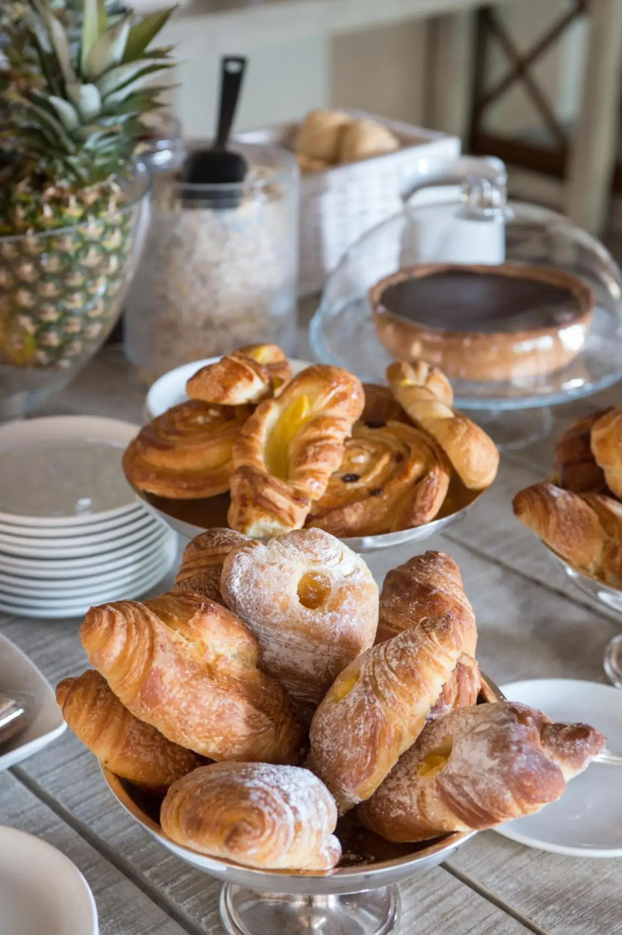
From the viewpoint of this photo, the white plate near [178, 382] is 1.484 m away.
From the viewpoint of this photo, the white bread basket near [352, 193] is 1.850 m away.
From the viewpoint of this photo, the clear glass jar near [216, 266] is 1.624 m away.
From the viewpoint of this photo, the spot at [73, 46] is 1.491 m away.
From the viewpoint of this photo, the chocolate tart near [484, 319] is 1.553 m away.
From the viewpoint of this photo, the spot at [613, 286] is 1.723 m away.
